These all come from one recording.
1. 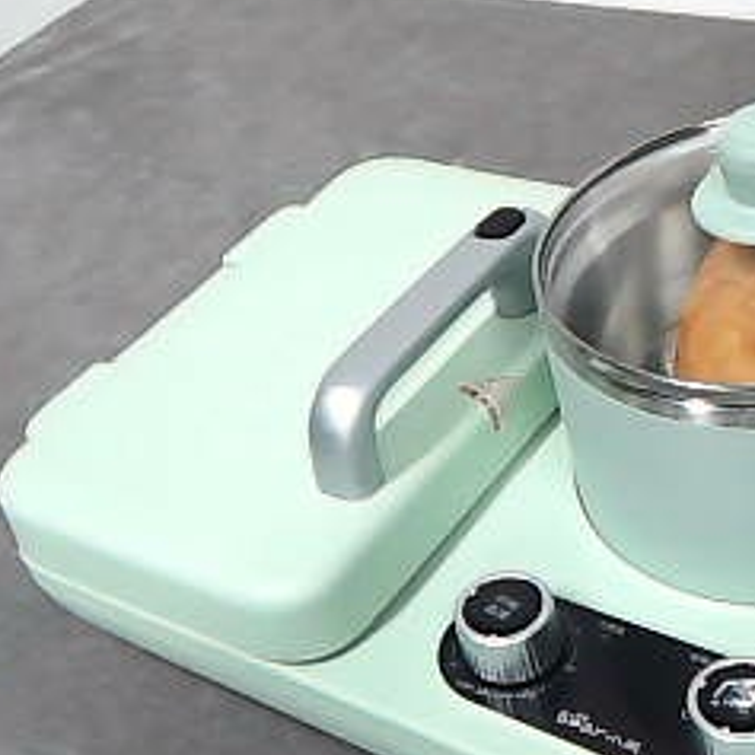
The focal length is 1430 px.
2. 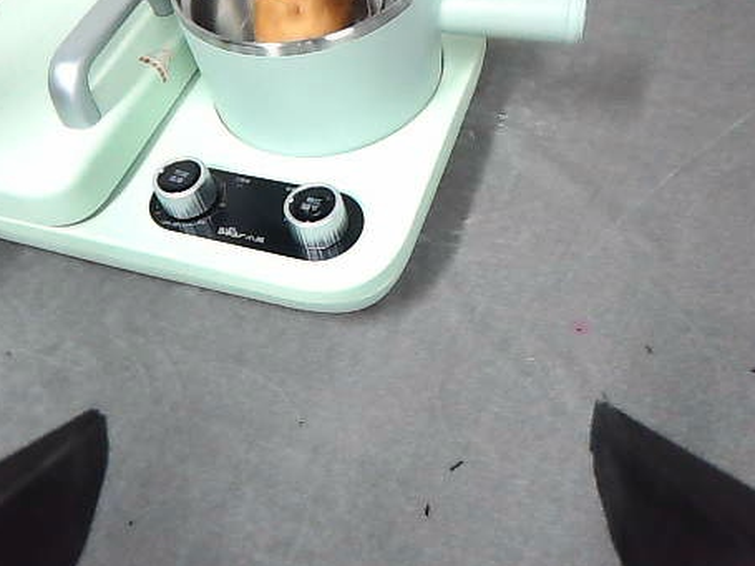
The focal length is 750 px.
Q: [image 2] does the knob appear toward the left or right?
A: left
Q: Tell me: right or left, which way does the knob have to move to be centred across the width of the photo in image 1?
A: left
